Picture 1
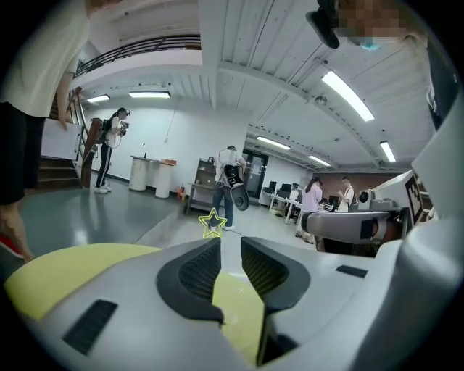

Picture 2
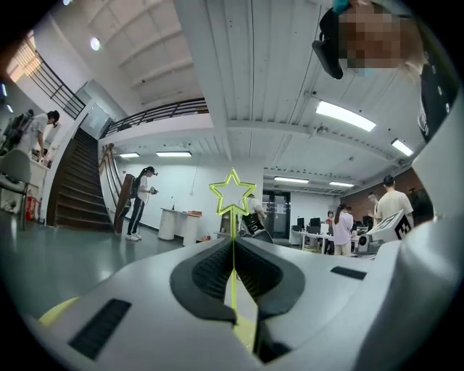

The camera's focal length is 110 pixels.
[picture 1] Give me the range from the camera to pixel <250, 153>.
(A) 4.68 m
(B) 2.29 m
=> A
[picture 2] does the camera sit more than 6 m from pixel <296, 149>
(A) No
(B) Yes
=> A
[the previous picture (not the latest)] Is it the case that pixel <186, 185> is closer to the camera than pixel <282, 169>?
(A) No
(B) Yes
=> B
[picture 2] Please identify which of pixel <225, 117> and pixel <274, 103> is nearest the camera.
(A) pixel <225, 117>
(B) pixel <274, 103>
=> B
